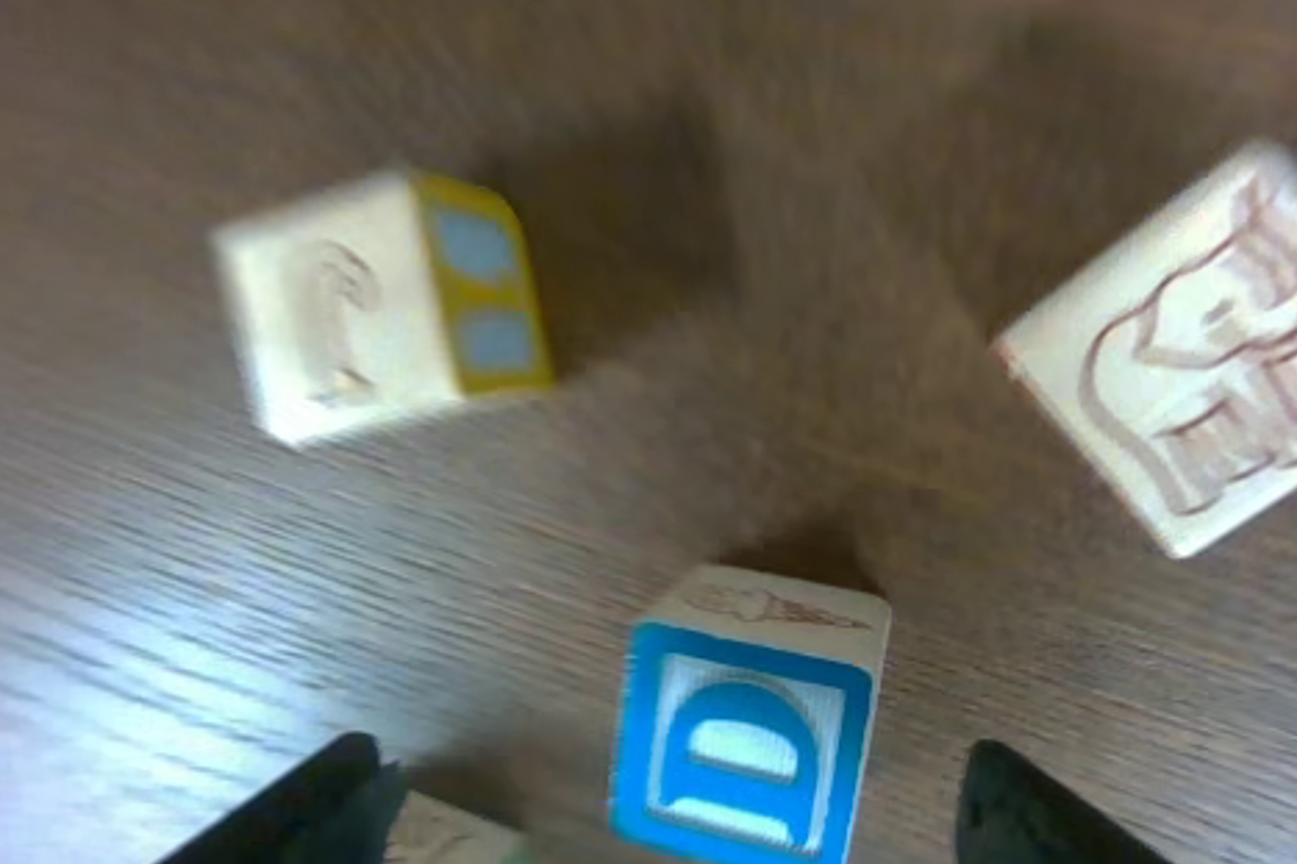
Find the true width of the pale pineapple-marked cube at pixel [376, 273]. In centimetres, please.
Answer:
4.2 cm
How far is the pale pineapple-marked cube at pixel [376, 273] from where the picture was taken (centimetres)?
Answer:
11.7 cm
